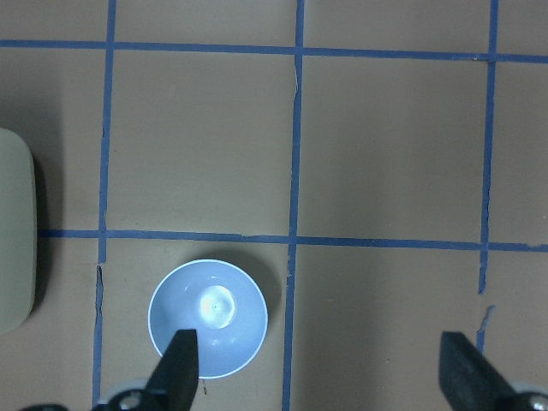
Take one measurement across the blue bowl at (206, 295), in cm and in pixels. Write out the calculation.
True size: about 13.7 cm
Edges: (157, 287), (260, 346)
Size in pixels = sqrt((260 - 157)^2 + (346 - 287)^2) = 119 px
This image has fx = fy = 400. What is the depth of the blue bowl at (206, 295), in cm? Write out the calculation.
Distance from the camera = focal length * true size / size in pixels = 400 * 13.7 / 119 = 46.1 cm
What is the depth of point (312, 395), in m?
0.50
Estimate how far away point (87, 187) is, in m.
0.51
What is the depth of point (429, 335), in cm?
50.0
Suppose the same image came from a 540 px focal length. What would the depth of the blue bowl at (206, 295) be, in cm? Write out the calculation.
Distance from the camera = focal length * true size / size in pixels = 540 * 13.7 / 119 = 62.2 cm
